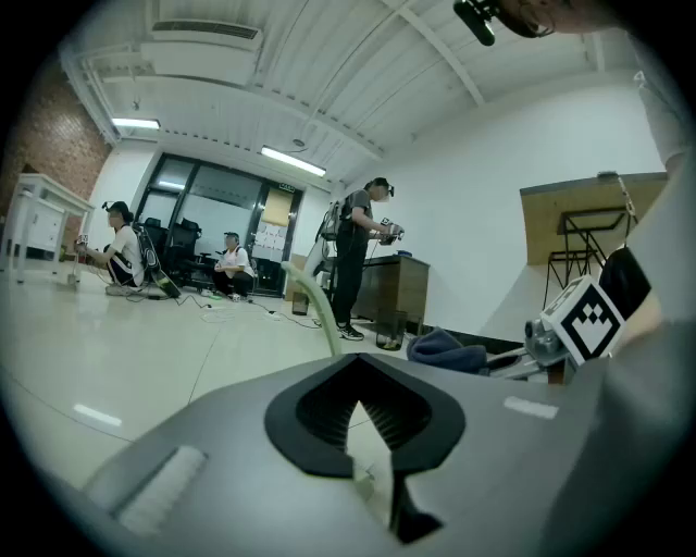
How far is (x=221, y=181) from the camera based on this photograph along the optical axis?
8.642 feet

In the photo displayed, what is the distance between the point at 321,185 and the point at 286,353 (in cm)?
366.7

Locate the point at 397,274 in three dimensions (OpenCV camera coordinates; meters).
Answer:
(0.385, -0.010, 1.371)

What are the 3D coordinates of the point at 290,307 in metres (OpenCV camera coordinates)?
(-0.918, 0.472, 2.347)

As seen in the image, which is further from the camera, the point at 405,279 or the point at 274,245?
the point at 274,245

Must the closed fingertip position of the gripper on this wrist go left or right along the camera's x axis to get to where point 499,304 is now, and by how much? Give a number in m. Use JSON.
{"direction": "right", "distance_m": 1.139}

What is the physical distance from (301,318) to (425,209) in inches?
73.32

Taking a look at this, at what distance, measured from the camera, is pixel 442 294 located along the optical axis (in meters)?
1.455

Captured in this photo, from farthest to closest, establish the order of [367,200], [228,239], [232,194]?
[232,194], [228,239], [367,200]

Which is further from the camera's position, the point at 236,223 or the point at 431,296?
the point at 236,223

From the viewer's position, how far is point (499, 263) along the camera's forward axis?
1056 mm

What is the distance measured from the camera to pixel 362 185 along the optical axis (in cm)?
293.7

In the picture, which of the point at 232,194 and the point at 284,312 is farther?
the point at 232,194

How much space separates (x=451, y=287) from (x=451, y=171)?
1281 mm

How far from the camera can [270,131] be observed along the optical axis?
213.8cm

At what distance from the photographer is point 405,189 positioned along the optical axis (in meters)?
2.026

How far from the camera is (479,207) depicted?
4.018 ft

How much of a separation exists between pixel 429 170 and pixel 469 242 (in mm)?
1102

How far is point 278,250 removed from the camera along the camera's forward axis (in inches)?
130.67

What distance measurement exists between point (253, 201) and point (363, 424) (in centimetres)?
395.3

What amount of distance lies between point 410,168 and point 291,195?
2.666 m

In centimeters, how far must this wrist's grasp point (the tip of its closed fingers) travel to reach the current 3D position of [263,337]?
104.2

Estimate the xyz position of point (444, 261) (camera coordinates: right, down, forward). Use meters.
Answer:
(0.899, -0.139, 1.483)

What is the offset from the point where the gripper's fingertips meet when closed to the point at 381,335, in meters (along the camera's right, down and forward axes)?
(0.194, 0.367, 0.994)

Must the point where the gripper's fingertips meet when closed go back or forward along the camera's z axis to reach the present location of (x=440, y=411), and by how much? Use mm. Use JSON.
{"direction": "back", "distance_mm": 58}

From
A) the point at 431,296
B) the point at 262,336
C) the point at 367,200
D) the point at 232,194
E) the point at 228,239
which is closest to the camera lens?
the point at 262,336

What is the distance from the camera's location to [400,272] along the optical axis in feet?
4.445
